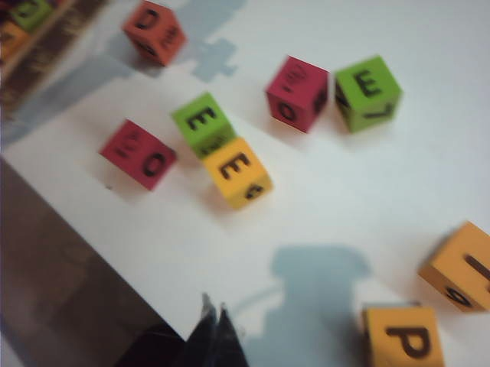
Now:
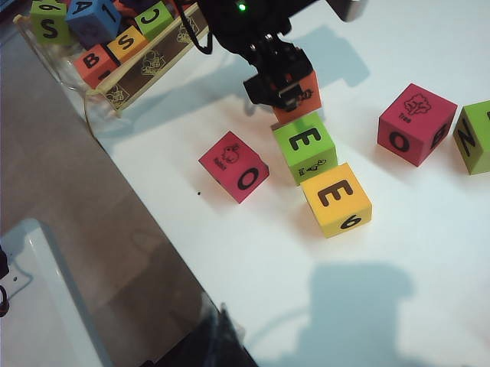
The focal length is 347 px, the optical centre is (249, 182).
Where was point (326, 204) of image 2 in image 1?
[227, 177]
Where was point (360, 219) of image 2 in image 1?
[262, 188]
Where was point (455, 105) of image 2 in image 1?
[327, 72]
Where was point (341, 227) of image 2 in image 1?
[246, 197]
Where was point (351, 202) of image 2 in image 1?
[249, 172]
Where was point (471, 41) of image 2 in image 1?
[343, 14]
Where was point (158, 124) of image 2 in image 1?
[56, 124]
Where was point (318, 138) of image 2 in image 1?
[213, 116]
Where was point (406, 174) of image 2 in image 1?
[298, 141]
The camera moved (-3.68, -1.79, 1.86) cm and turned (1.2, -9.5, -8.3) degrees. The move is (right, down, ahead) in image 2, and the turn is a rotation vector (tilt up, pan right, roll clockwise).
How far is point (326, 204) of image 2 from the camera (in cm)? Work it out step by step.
Match in image 1: (227, 177)
Lens distortion: small
Corrected for the turn = (227, 177) rotated by (-1.2, 9.5, 8.3) degrees = (285, 185)
Parallax in x = 285 - 326 = -41 px
Pixels from centre = 285 - 249 = 36 px
Depth = (focal length * move right - pixels from centre * move ahead) / parallax = (347 * (-3.68) - 36 * 1.86) / (-41) = (-1276.96 - 66.96) / (-41) = -1343.92 / (-41) = 32.8 cm
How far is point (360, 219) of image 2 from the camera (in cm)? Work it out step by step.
Match in image 1: (262, 188)
Lens distortion: small
Corrected for the turn = (262, 188) rotated by (-1.2, 9.5, 8.3) degrees = (319, 202)
Parallax in x = 319 - 360 = -41 px
Pixels from centre = 319 - 249 = 70 px
Depth = (focal length * move right - pixels from centre * move ahead) / parallax = (347 * (-3.68) - 70 * 1.86) / (-41) = (-1276.96 - 130.2) / (-41) = -1407.16 / (-41) = 34.3 cm
